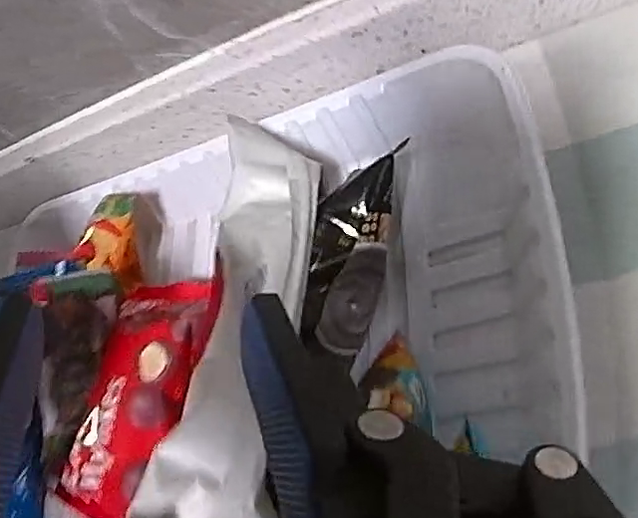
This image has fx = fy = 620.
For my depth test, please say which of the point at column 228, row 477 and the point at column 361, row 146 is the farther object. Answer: the point at column 361, row 146
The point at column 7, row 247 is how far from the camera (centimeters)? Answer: 35.5 centimeters
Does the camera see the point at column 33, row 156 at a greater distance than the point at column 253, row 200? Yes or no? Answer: yes
